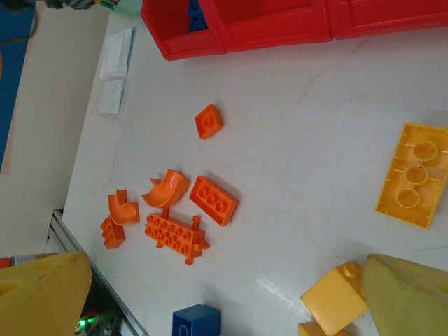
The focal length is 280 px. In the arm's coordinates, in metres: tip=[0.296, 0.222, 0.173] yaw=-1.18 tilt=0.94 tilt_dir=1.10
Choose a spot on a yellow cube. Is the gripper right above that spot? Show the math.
Yellow cube: at (334, 300)
Spot straight below the gripper: (363, 242)
Offset right in the picture ~ -0.014 m
Offset up in the picture ~ -0.039 m
Picture right, in the arm's axes = (cos(yaw), sin(yaw)) = (cos(-1.18), sin(-1.18)) = (0.381, -0.925)
Picture up, in the arm's axes = (-sin(yaw), cos(yaw)) = (0.925, 0.381)
Move = offset right * picture right + offset up * picture up = -0.014 * (0.381, -0.925) + (-0.039) * (0.925, 0.381) = (-0.041, -0.002) m
New position = tip + move = (0.296, 0.222) + (-0.041, -0.002) = (0.255, 0.220) m
Distance to move = sqrt((-0.041)**2 + (-0.002)**2) = 0.041 m
Lined up (within 0.02 m)? 0.041 >= 0.02, so no
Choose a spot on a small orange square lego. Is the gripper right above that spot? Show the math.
Small orange square lego: at (208, 122)
Spot straight below the gripper: (363, 242)
Offset right in the picture ~ -0.158 m
Offset up in the picture ~ 0.131 m
Picture right, in the arm's axes = (cos(yaw), sin(yaw)) = (cos(-1.18), sin(-1.18)) = (0.381, -0.925)
Picture up, in the arm's axes = (-sin(yaw), cos(yaw)) = (0.925, 0.381)
Move = offset right * picture right + offset up * picture up = -0.158 * (0.381, -0.925) + 0.131 * (0.925, 0.381) = (0.061, 0.196) m
New position = tip + move = (0.296, 0.222) + (0.061, 0.196) = (0.357, 0.418) m
Distance to move = sqrt(0.061**2 + 0.196**2) = 0.205 m
Lined up (within 0.02 m)? 0.205 >= 0.02, so no
